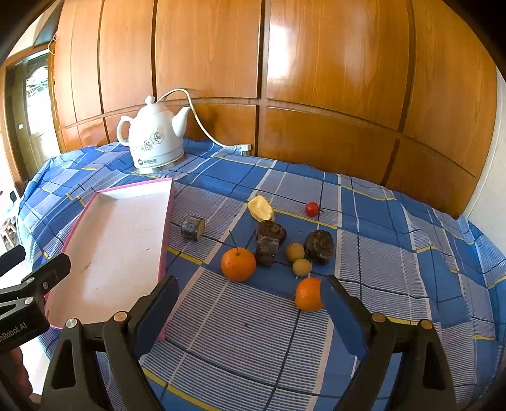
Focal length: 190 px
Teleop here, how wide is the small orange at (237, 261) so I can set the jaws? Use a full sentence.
In reality, the small orange at (237, 261) is 4.1 cm wide.

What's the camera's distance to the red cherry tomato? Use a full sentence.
Along the camera's viewing axis, the red cherry tomato is 32.9 cm out.

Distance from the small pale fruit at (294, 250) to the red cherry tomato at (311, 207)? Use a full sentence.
The red cherry tomato at (311, 207) and the small pale fruit at (294, 250) sit about 11.4 cm from each other.

